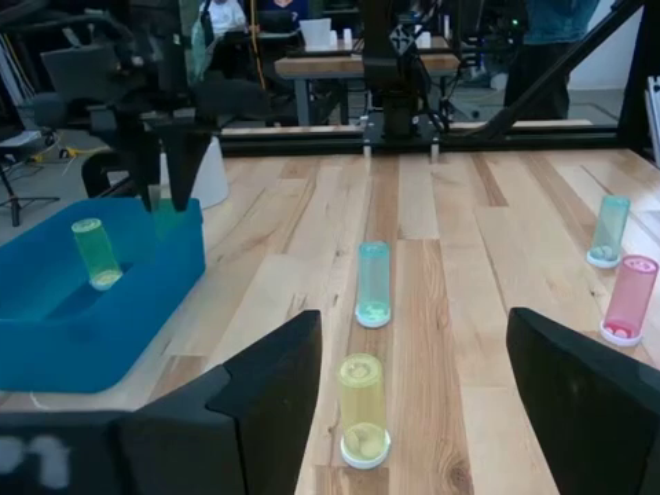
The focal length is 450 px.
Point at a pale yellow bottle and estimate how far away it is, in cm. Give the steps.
Pixel: (362, 378)
Opposite edges: (341, 411), (385, 410)
Size in pixels = √((385 - 341)² + (411 - 410)²) = 44 px
True size ≈ 2.3 cm
Depth = focal length · true size / size in pixels = 450 · 2.3 / 44 = 23.5 cm
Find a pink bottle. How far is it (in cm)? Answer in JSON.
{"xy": [640, 268], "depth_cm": 29.6}
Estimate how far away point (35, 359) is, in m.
0.28
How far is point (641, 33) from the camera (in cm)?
64.4
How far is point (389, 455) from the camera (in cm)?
25.0
